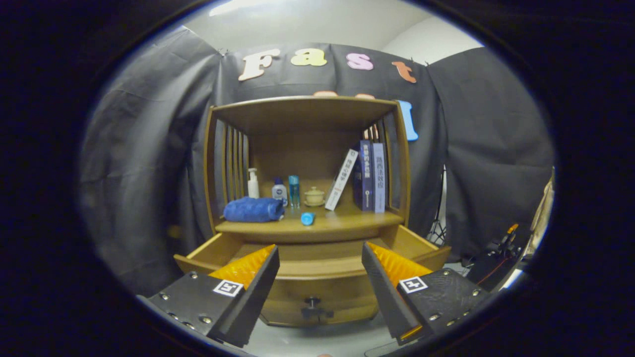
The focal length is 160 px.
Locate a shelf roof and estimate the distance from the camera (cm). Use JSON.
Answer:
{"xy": [302, 110], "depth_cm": 44.5}

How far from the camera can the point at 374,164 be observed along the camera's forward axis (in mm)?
492

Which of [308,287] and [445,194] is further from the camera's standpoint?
[445,194]

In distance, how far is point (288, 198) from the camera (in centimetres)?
68.2

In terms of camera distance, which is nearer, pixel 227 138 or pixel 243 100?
pixel 227 138

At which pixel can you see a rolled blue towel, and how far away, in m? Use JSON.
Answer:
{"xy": [253, 209], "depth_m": 0.423}

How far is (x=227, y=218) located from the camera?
414mm

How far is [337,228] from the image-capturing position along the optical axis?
1.281 ft

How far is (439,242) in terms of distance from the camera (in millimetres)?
1019

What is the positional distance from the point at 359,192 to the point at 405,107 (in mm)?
727

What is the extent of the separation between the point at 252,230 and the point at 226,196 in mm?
178

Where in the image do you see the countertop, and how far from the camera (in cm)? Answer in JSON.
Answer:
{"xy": [347, 224], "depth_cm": 41.5}

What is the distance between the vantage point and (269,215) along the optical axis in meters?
0.43

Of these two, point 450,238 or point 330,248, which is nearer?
point 330,248

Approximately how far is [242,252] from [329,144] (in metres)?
0.61

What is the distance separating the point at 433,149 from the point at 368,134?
21.95 inches

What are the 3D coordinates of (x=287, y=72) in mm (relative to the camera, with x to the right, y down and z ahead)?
(-208, -802, 752)

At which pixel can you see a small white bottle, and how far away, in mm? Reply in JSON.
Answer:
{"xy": [279, 191], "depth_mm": 637}

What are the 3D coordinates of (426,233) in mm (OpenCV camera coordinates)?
(799, 422, 1003)

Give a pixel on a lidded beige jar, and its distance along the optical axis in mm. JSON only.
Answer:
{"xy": [314, 196], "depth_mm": 622}

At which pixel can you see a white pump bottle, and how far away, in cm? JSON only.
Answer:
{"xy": [253, 182], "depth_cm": 59.7}

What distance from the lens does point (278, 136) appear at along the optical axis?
2.280 feet

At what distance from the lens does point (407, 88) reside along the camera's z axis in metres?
0.82
